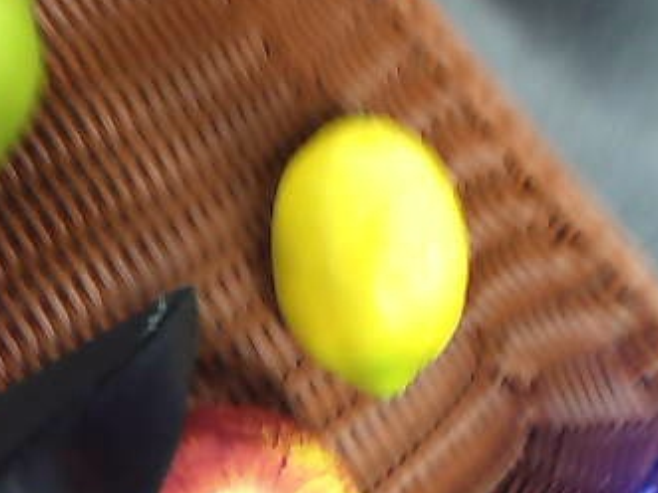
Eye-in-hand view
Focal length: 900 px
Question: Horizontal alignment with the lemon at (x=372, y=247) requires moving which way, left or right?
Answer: Left.

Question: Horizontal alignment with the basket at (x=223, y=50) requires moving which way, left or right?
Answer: Left.

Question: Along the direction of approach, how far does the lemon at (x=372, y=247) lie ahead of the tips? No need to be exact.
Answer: Around 10cm.

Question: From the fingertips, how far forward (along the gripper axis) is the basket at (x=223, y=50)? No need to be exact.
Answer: Around 19cm.

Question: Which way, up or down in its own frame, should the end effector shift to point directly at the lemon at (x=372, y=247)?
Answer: Down.

